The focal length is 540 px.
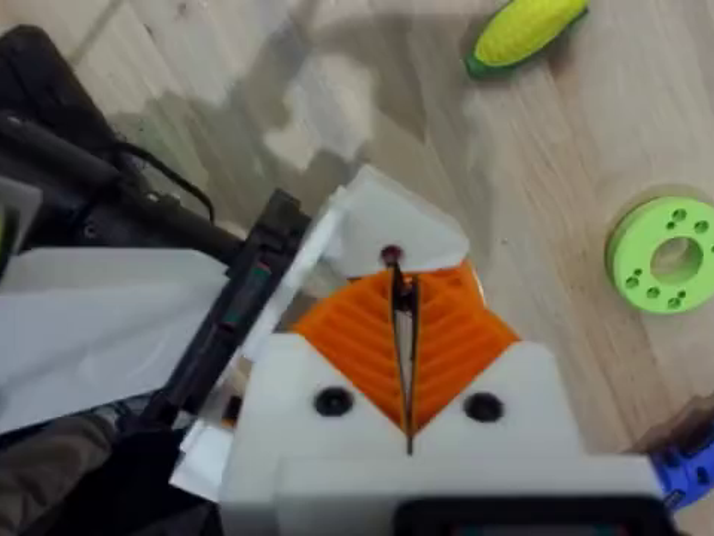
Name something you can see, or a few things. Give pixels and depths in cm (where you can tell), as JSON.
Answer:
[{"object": "screw", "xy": [402, 305]}, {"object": "white holder", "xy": [377, 221], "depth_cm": 21.2}]

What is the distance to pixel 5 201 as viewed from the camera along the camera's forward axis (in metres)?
0.122

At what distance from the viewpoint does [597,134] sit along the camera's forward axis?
369 millimetres

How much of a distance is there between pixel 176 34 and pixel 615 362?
1.339 ft

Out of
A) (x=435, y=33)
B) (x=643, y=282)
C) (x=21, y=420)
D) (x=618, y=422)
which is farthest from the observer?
(x=618, y=422)

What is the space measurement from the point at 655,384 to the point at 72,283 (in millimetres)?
441

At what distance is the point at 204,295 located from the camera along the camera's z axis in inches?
8.05

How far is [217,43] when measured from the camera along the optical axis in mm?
364

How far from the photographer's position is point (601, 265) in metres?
0.404

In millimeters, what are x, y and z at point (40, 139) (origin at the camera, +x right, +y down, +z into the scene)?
(-121, -50, 217)

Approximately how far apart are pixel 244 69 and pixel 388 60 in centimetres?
9.7

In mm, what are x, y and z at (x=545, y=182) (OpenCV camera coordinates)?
(136, -62, 384)

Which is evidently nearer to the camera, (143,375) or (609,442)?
(143,375)

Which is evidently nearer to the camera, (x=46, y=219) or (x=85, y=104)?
(x=46, y=219)

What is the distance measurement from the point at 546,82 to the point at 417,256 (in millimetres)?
210

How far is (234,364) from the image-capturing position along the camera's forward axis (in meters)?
0.234

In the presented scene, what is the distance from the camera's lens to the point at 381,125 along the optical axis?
377mm

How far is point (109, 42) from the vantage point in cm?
36.9
